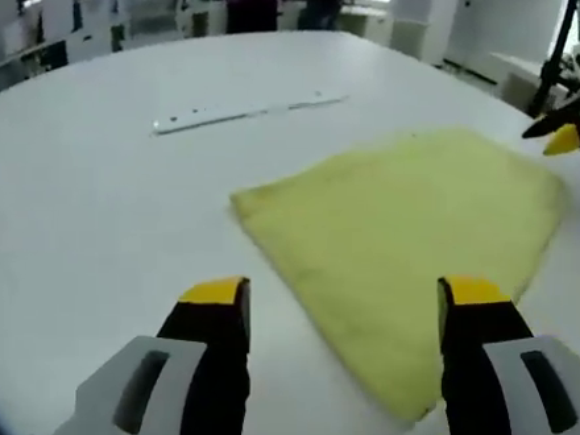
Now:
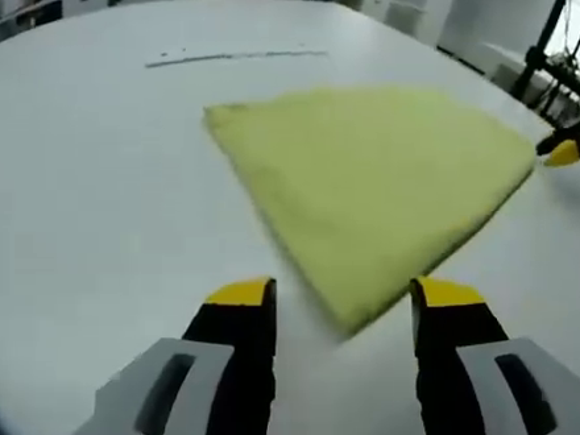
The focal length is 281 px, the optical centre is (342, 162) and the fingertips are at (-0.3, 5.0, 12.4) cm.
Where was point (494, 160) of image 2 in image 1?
[529, 210]
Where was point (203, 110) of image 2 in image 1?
[228, 197]
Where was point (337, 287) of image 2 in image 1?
[382, 374]
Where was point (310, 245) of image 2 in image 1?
[354, 338]
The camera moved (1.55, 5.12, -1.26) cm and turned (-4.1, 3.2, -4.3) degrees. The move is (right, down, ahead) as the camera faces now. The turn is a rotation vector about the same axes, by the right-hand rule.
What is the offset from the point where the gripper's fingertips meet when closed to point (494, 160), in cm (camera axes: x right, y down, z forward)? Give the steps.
Same point in image 1: (529, 210)
Lens distortion: too large to triangulate
Estimated depth ≈ 29.9 cm
Right of the camera ≈ 18.1 cm
Down from the camera ≈ -0.2 cm
From the fingertips = (right, down, depth) - fingertips = (18.1, -0.2, 29.9) - (-0.3, 5.0, 12.4) = (18.4, -5.2, 17.5) cm
Between the fingers? no
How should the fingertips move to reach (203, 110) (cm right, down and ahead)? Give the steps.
Same point in image 1: (228, 197)
Lens distortion: too large to triangulate
Estimated depth ≈ 24.0 cm
Right of the camera ≈ -13.2 cm
Down from the camera ≈ -4.9 cm
From the fingertips = (right, down, depth) - fingertips = (-13.2, -4.9, 24.0) - (-0.3, 5.0, 12.4) = (-12.9, -9.9, 11.6) cm
Between the fingers? no
